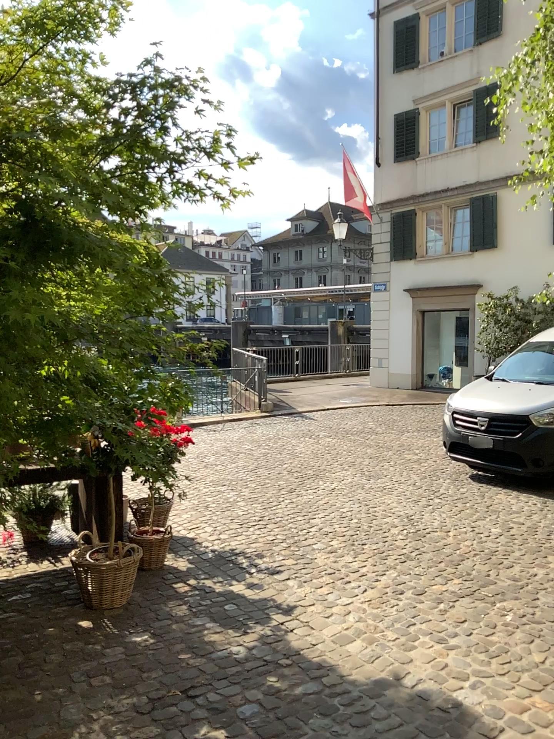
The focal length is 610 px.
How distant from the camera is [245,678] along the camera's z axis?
2789mm

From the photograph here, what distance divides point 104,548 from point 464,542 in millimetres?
2600

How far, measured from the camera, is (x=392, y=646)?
3072 millimetres

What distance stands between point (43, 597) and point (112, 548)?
19.1 inches

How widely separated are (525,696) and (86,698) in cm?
188

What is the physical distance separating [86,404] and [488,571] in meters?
2.89

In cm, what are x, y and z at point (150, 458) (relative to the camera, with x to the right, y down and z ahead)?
(-58, 42, 280)

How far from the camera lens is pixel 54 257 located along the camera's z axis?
199 cm

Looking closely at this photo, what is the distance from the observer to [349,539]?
4832 mm

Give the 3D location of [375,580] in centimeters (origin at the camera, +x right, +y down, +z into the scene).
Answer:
(63, 138, 396)

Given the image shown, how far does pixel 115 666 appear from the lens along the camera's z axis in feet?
9.55

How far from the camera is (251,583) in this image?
159 inches

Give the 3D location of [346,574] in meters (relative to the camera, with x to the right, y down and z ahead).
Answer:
(0.46, 1.39, 4.10)

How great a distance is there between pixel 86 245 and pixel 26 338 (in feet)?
1.59

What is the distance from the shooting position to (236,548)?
4758 mm

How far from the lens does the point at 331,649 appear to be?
3.07m

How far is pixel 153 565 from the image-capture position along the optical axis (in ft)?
14.0
